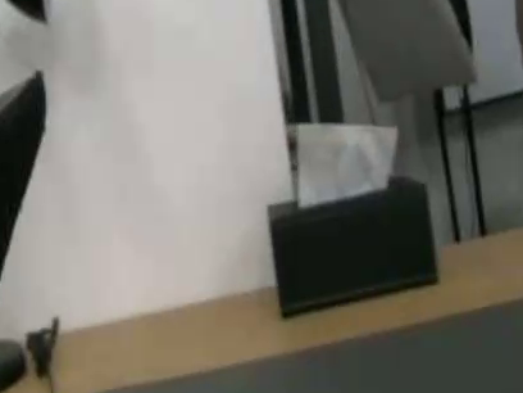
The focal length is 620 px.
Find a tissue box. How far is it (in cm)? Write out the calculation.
Position in the image: (358, 248)
Opposite edges: (274, 263), (431, 227)
Size in the image = √((431 - 274)² + (263 - 227)²) = 161 px
Actual size ≈ 19.2 cm
Depth = focal length · actual size / size in the image = 620 · 19.2 / 161 = 73.9 cm
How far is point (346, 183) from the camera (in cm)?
79.5
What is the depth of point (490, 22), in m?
2.847
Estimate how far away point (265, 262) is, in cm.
95.2
